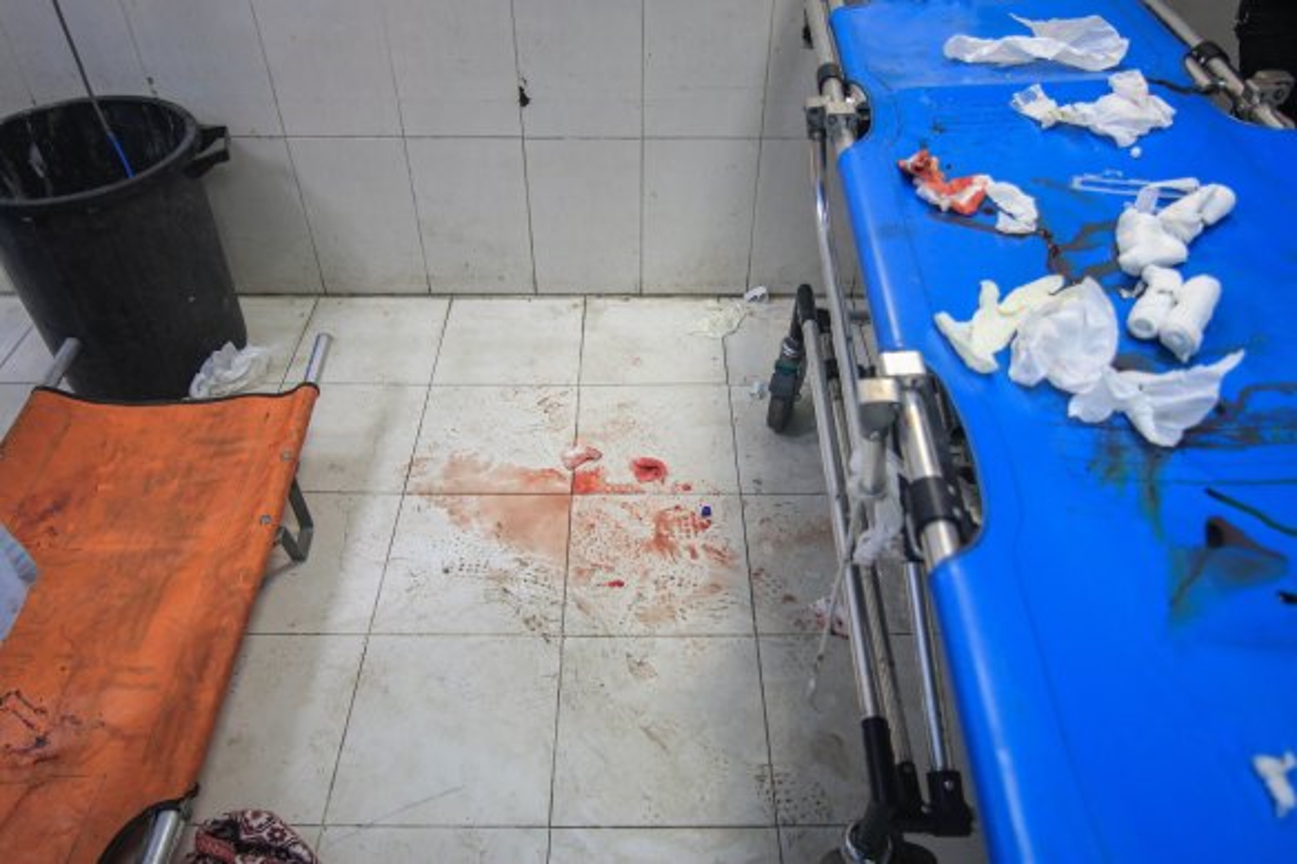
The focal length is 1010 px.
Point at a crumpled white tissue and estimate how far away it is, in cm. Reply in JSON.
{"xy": [1047, 45], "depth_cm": 156.0}
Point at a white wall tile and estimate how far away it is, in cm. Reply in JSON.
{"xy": [360, 214], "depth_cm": 221.3}
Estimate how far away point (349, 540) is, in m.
1.788
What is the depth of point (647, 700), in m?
1.566
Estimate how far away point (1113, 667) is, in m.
0.936
